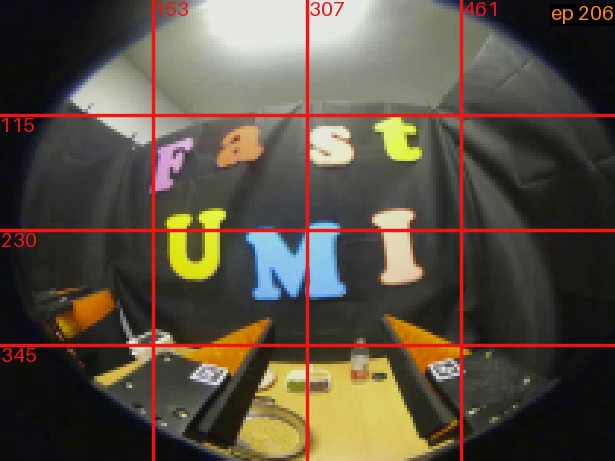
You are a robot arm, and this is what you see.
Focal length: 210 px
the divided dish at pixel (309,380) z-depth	21in
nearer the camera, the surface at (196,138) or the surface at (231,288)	the surface at (231,288)
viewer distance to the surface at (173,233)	30in
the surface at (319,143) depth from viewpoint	32in
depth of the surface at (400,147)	30in
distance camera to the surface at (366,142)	31in
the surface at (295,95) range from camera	72in
